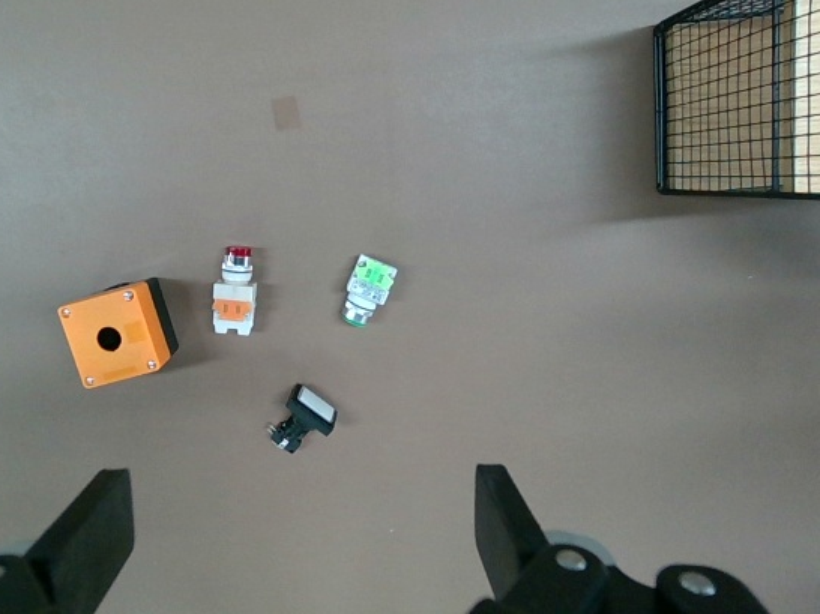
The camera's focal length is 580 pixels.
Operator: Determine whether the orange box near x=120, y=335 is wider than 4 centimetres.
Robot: yes
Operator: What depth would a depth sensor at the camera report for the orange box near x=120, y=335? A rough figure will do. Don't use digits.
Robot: fifty-two centimetres
